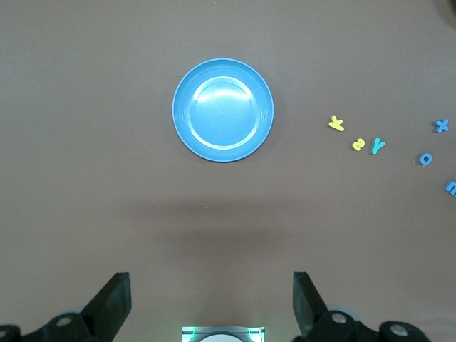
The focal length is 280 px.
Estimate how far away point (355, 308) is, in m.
0.640
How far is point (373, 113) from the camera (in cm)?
56.8
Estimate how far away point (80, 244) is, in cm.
59.9
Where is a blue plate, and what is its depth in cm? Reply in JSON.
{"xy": [222, 102], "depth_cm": 55.1}
